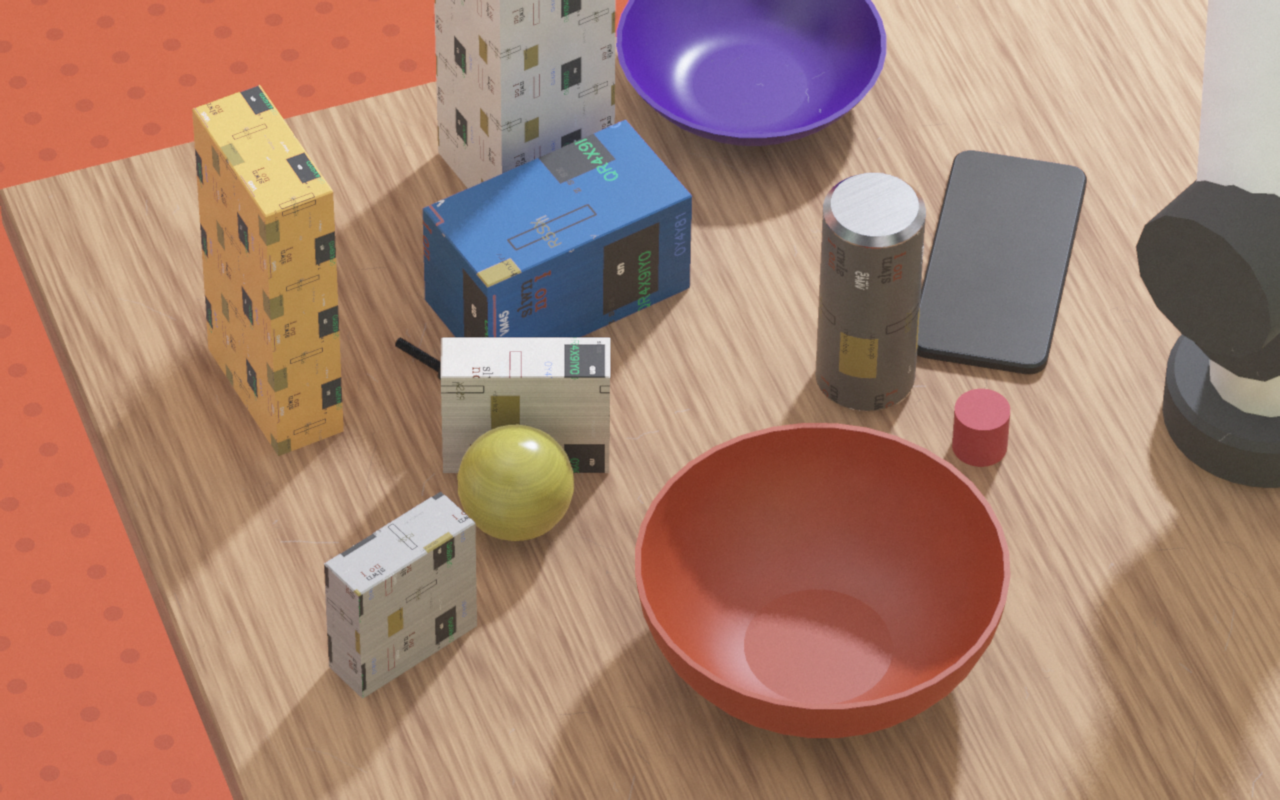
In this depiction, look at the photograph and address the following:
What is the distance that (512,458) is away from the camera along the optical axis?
118.04 inches

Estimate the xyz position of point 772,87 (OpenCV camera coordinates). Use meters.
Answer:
(0.073, -0.173, 3.257)

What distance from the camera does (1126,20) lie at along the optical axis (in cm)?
330.1

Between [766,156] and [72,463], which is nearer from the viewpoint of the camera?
[766,156]

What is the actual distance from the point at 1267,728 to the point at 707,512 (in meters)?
0.304

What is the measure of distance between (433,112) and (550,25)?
0.172 metres

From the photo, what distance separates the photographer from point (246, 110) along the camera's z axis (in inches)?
117.73

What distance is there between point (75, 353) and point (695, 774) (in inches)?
17.04

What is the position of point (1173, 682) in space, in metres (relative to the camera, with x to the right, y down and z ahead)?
(0.270, 0.143, 2.979)

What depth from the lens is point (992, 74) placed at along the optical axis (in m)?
3.271

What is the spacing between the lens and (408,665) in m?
2.977

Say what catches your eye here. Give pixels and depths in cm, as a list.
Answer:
- phone (999,261): 316.4 cm

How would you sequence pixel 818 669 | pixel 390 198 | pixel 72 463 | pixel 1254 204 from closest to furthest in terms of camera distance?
pixel 1254 204, pixel 818 669, pixel 390 198, pixel 72 463

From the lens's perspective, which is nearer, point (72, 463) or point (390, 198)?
point (390, 198)

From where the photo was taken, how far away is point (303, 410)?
3059 mm

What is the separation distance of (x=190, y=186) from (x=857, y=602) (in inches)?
18.27

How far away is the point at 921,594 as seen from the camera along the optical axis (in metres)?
3.000

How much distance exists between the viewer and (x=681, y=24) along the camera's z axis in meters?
3.275
